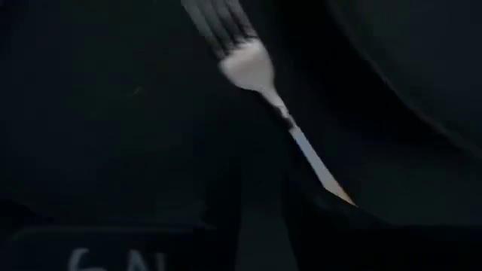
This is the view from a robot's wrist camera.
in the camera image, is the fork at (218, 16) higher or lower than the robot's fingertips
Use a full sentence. The fork at (218, 16) is higher in the camera image.
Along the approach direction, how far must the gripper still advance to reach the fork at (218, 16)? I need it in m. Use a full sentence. Ignoring sideways offset, the fork at (218, 16) is ahead of the fingertips along the approach axis by 0.025 m.
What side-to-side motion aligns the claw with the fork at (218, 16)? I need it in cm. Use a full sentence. The left/right gap between the gripper fingers and the fork at (218, 16) measures 2.1 cm to the left.
